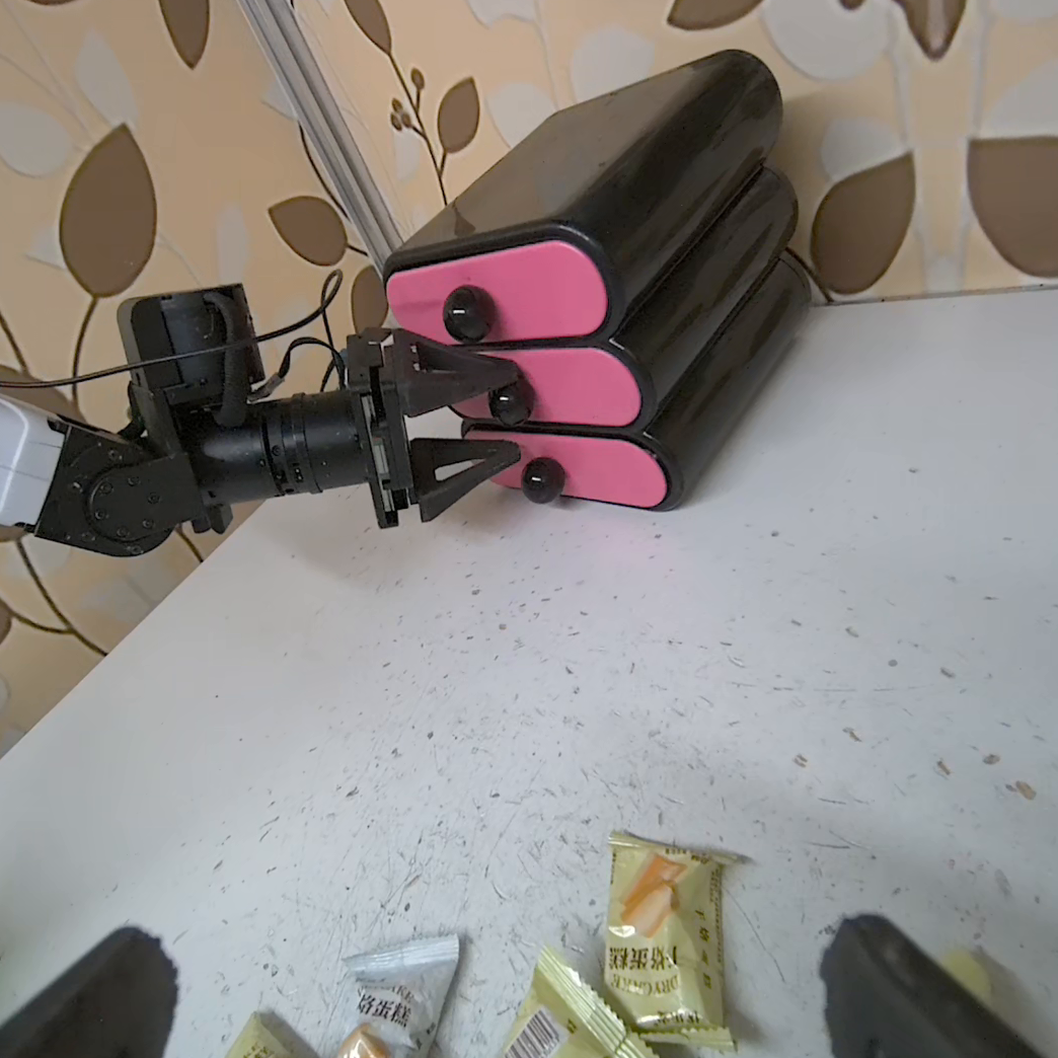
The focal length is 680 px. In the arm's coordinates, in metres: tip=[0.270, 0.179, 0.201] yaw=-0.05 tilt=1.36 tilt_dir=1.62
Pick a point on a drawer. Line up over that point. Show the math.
Drawer: pixel (602, 175)
Spot straight below the gripper: below the image
Gap right in the image ~ 0.064 m
Gap up in the image ~ 0.371 m
Image right, in the arm's axes = (cos(yaw), sin(yaw)) = (cos(-0.05), sin(-0.05)) = (0.999, -0.050)
Image up, in the arm's axes = (-sin(yaw), cos(yaw)) = (0.050, 0.999)
Move = gap right * image right + gap up * image up = 0.064 * (0.999, -0.050) + 0.371 * (0.050, 0.999) = (0.082, 0.367) m
Target = tip + move = (0.270, 0.179) + (0.082, 0.367) = (0.352, 0.546) m
Length of the move = sqrt(0.082**2 + 0.367**2) = 0.376 m
Lined up before the move (within 0.02 m)? 0.376 >= 0.02, so no
